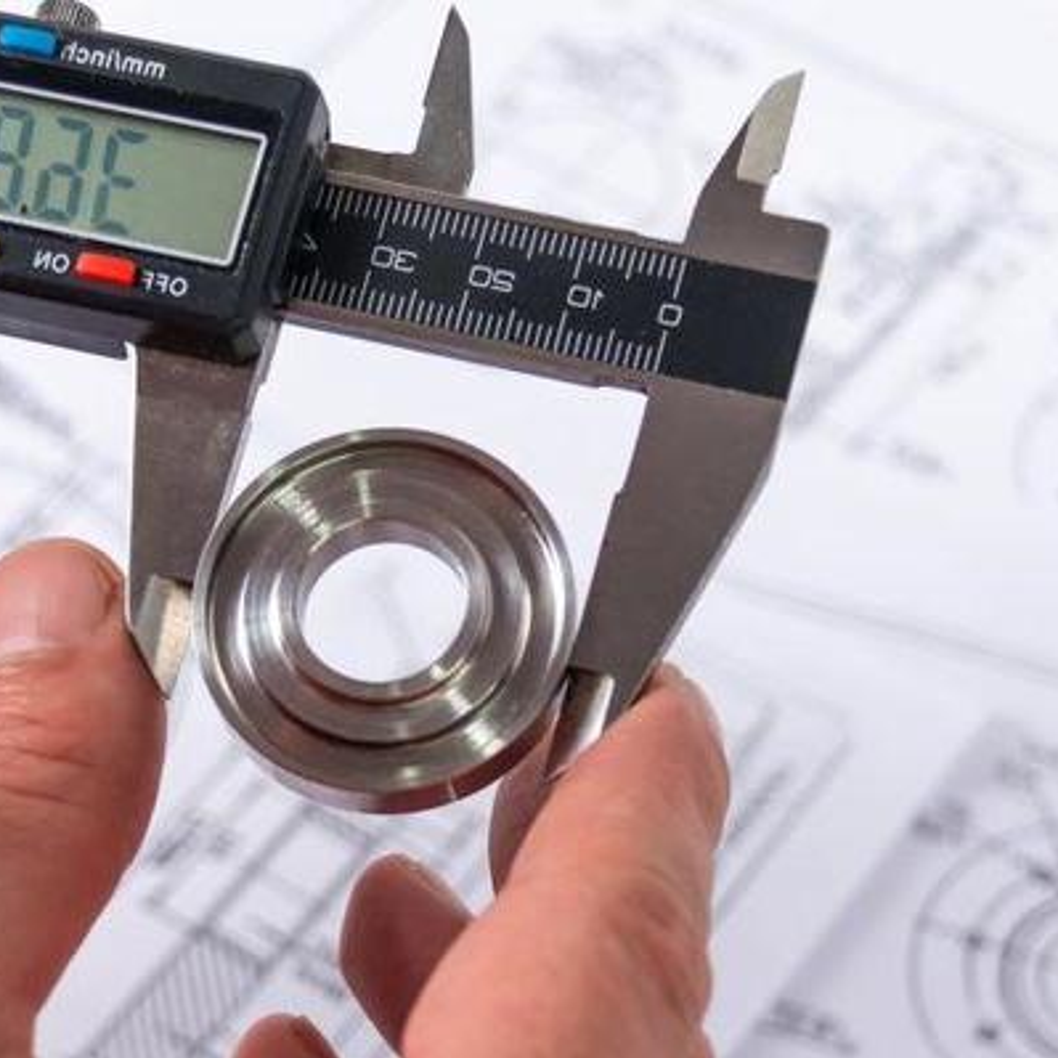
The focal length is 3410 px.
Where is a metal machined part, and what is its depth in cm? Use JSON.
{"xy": [425, 704], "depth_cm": 33.6}
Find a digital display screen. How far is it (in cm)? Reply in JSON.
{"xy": [62, 165], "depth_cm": 35.0}
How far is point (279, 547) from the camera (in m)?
0.340
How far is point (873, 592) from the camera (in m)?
0.436
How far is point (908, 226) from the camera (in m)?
0.472
